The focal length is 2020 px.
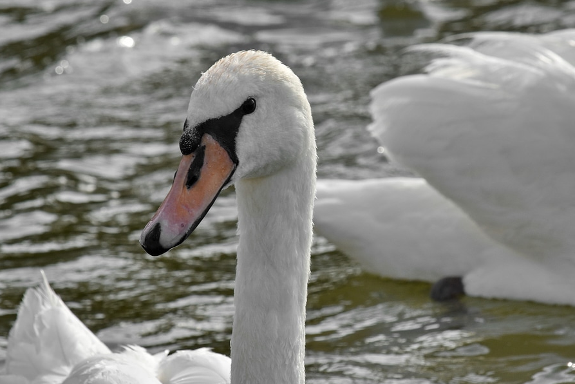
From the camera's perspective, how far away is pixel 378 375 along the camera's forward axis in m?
9.15

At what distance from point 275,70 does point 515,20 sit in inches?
565

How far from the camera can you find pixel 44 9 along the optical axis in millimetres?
22541

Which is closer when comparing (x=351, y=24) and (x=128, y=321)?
(x=128, y=321)

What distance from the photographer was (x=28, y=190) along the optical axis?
13.9 m

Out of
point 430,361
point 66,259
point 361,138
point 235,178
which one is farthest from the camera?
point 361,138

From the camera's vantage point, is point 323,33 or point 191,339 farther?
point 323,33

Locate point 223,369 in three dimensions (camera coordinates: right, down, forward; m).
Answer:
(-0.24, 0.66, 7.54)

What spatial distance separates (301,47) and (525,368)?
10.8 meters

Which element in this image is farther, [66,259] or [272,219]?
[66,259]

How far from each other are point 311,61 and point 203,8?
4.10 m

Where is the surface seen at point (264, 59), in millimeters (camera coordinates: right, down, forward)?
(-71, -407, 6210)

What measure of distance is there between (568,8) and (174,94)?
4772 mm

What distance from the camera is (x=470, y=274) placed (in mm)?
10892

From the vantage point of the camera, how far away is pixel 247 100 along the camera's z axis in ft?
19.8

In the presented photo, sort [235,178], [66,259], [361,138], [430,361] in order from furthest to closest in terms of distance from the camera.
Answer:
[361,138]
[66,259]
[430,361]
[235,178]

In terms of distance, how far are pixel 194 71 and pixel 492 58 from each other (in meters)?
8.26

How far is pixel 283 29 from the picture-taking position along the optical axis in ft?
69.2

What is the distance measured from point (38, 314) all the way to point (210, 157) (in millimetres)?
2874

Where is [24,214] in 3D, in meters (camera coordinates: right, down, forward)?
(-1.72, 0.15, 13.17)

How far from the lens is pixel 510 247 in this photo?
10.6 metres

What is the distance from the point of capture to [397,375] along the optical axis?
30.0 ft

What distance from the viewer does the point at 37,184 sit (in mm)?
14108
